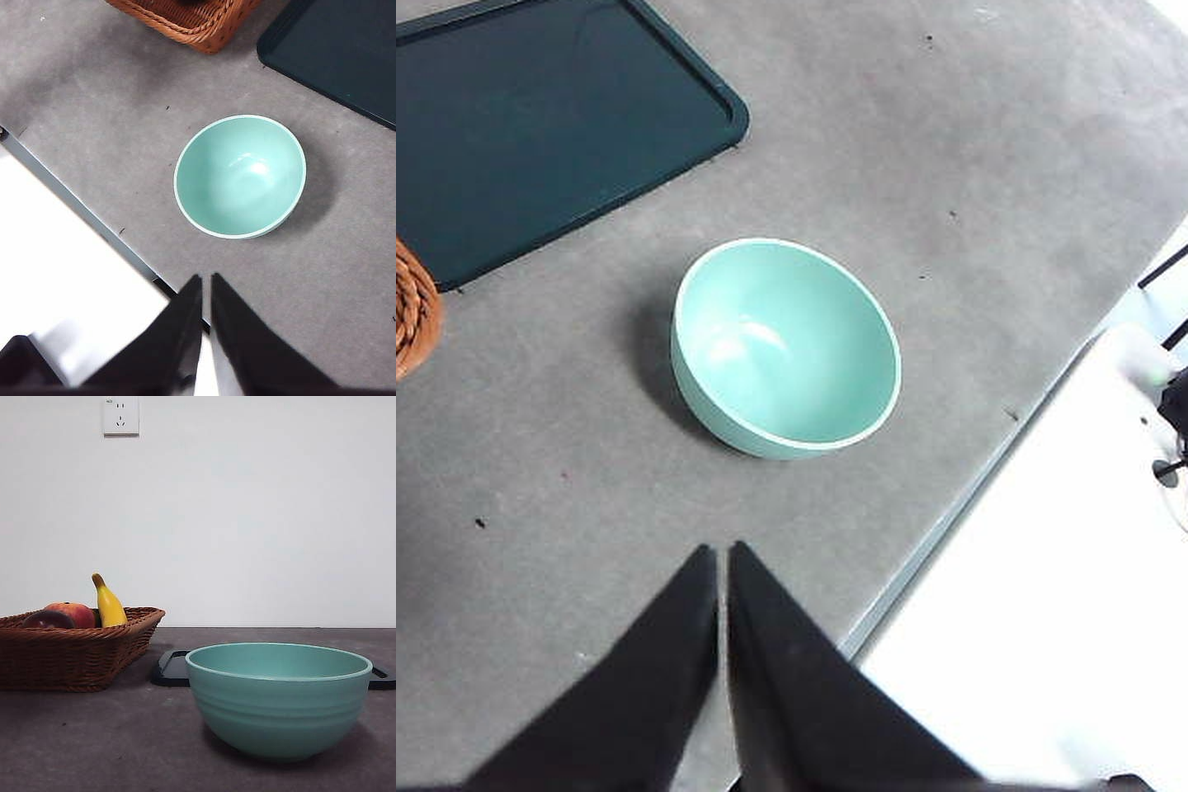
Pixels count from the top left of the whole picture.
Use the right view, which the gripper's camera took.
the teal bowl near (784, 344) width estimate = 12.1 cm
depth reading for the dark flat tray near (504, 120) = 45.8 cm
